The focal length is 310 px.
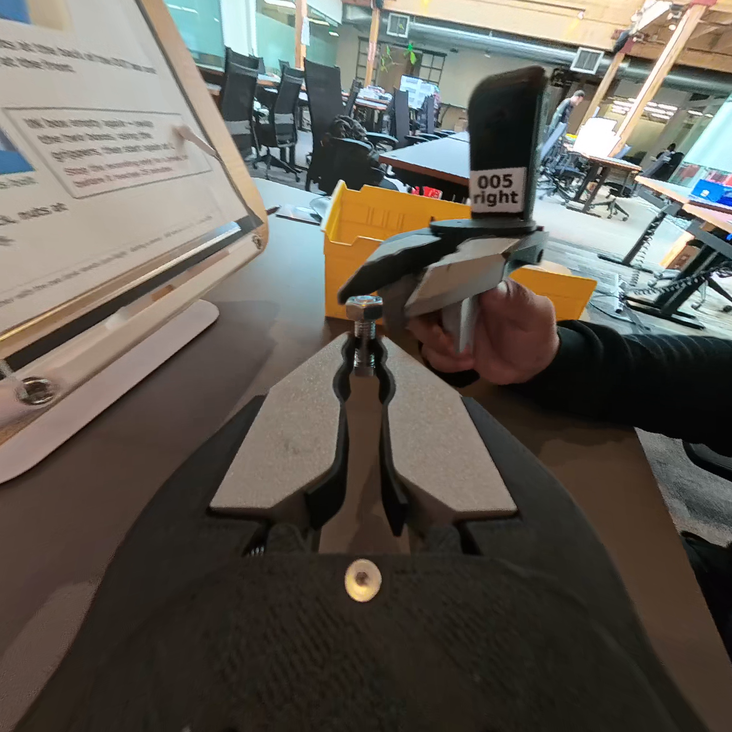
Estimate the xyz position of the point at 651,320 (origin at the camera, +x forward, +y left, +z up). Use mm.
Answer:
(2411, -2240, 355)

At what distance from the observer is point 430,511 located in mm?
66

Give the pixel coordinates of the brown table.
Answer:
(245, 396)

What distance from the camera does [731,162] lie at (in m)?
3.99

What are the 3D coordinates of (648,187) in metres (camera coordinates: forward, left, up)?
(2.601, -2.394, 1.516)

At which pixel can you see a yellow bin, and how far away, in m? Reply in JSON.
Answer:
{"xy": [380, 225], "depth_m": 0.470}

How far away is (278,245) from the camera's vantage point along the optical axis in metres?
0.49

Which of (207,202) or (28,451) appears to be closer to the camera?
(28,451)

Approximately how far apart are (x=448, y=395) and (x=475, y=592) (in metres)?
0.05

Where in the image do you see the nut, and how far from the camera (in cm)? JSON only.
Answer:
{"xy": [364, 308], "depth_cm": 13.7}

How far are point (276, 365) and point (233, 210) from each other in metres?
0.14

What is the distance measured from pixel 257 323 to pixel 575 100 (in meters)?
4.75

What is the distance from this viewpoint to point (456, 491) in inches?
2.67

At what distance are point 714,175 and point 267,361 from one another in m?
6.12

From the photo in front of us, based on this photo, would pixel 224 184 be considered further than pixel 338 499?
Yes

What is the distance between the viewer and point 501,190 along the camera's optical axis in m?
0.22

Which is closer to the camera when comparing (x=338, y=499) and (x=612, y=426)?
(x=338, y=499)

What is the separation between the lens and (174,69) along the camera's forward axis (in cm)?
23.8

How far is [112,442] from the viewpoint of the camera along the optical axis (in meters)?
0.21

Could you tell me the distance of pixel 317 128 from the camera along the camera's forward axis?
70.33 inches

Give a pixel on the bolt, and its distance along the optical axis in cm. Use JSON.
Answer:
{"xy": [364, 344], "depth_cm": 14.4}
